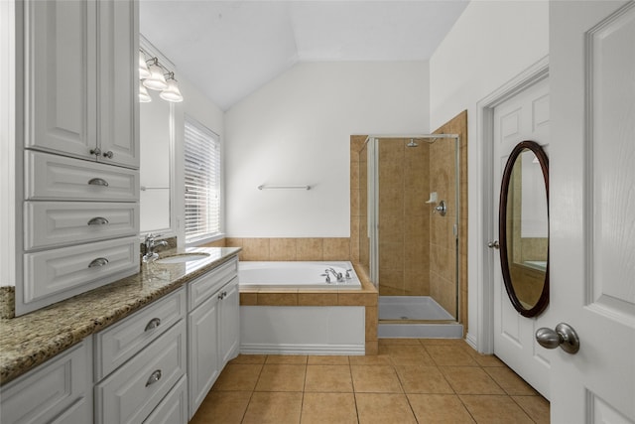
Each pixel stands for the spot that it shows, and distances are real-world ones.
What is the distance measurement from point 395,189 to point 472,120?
0.87m

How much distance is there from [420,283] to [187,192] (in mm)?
2464

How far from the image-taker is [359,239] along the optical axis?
3383mm

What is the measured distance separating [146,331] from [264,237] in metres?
2.34

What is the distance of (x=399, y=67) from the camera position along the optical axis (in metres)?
3.38

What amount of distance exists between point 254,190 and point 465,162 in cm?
223

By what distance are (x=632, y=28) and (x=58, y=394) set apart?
147 centimetres

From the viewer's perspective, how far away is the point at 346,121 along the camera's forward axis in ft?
11.2

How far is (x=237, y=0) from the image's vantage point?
6.89ft

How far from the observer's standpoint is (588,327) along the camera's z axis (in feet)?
1.95

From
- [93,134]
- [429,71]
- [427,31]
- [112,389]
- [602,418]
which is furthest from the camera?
[429,71]

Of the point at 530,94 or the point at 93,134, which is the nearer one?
the point at 93,134

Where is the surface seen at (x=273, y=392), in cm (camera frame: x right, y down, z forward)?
(-28, 113, 184)

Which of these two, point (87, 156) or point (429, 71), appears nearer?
point (87, 156)

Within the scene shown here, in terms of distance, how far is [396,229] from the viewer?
2928 mm

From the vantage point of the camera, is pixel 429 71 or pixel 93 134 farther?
pixel 429 71

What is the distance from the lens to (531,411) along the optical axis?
1669 millimetres

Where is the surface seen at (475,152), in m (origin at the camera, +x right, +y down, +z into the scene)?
(1.26, -0.47, 2.32)

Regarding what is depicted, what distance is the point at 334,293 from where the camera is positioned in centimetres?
228

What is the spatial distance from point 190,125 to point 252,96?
1.00m

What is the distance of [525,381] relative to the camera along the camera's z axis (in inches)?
75.9

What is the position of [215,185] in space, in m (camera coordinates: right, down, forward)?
(-1.14, -0.30, 3.29)

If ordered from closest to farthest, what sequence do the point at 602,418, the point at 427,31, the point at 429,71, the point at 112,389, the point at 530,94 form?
the point at 602,418, the point at 112,389, the point at 530,94, the point at 427,31, the point at 429,71
